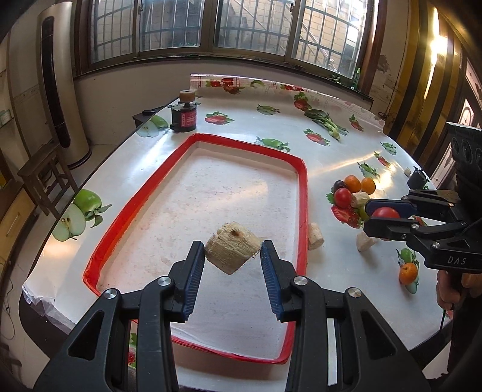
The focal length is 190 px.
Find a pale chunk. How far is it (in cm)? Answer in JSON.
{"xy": [232, 247], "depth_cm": 11.1}
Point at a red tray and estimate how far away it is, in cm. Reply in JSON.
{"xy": [303, 193], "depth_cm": 25.5}
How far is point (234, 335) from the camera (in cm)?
13.8
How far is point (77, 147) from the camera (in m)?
1.315
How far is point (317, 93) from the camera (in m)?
0.557
